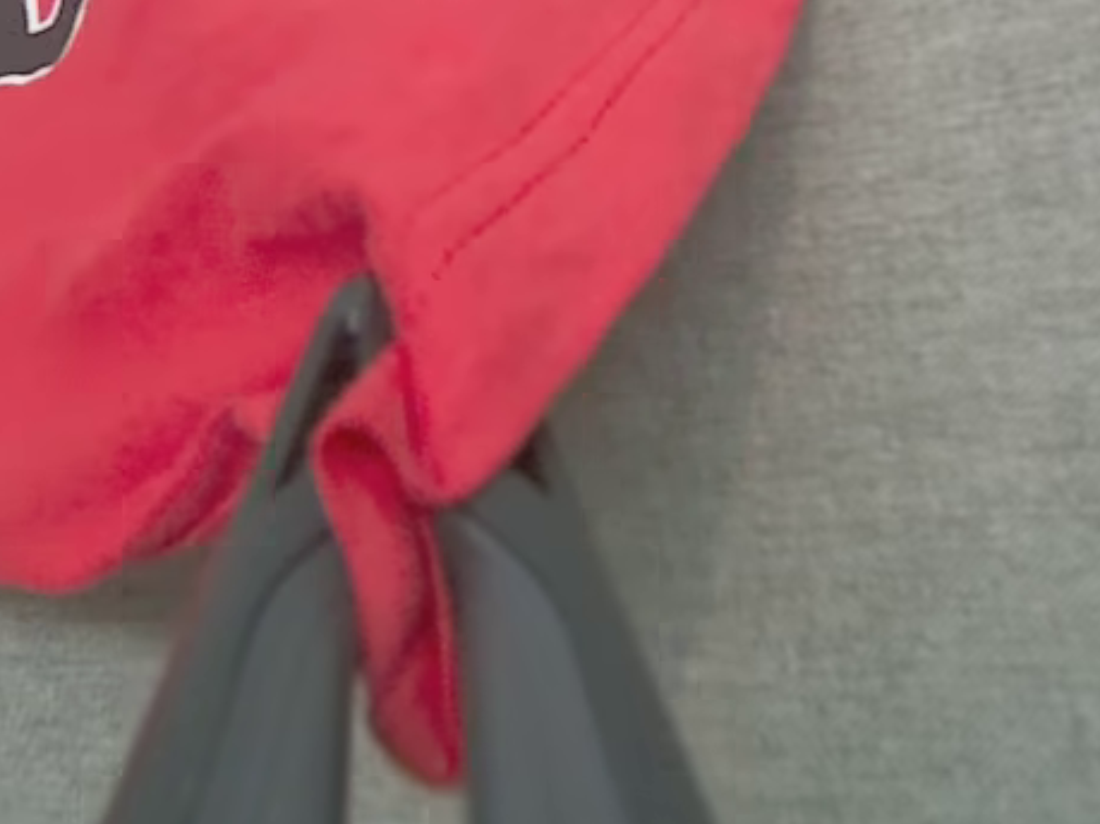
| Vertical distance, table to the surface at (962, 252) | 0.0 cm |
